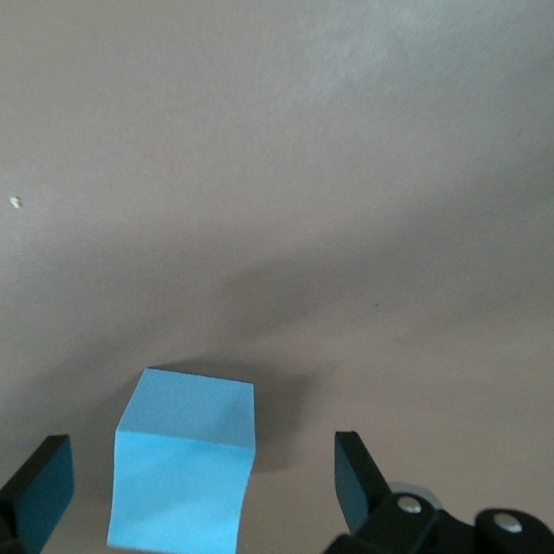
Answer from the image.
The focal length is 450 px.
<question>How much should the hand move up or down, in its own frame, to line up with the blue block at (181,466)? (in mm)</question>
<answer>down 20 mm</answer>
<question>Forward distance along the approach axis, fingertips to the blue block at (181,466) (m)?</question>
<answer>0.02 m</answer>
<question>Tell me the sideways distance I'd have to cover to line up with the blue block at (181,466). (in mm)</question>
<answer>left 10 mm</answer>
